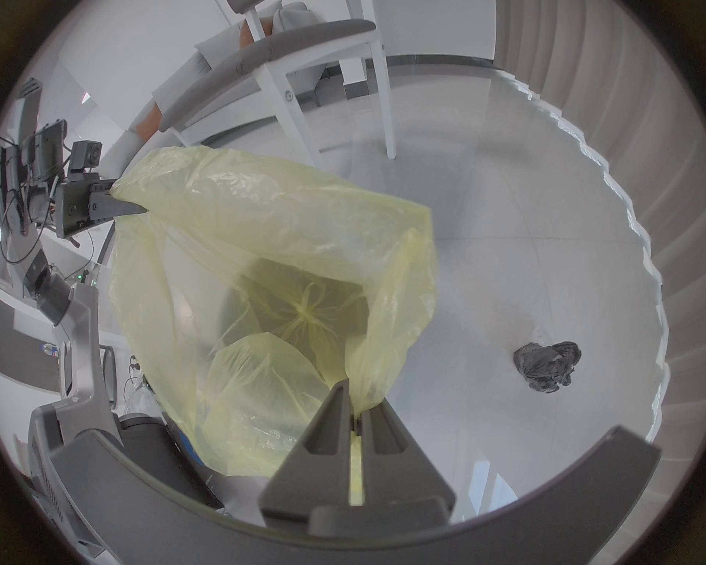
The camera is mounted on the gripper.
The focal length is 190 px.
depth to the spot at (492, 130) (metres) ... 0.536
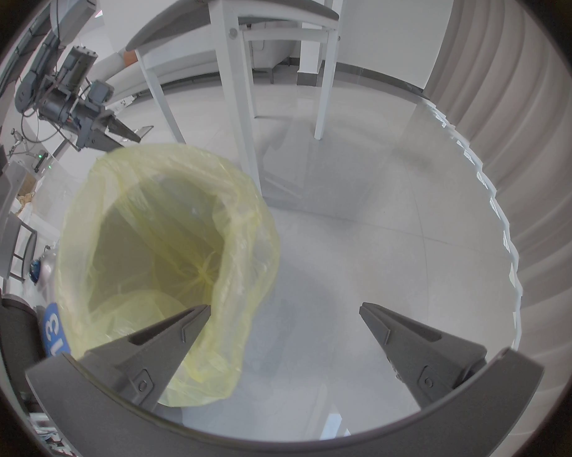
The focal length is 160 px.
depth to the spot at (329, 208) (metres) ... 0.421
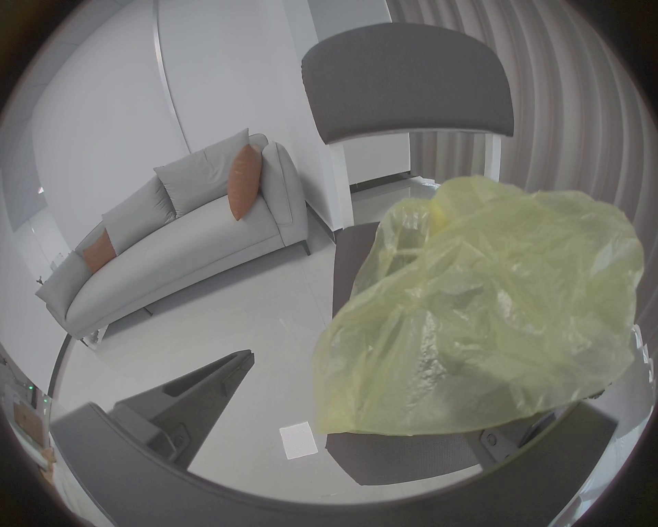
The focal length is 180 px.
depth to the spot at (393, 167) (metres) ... 1.681
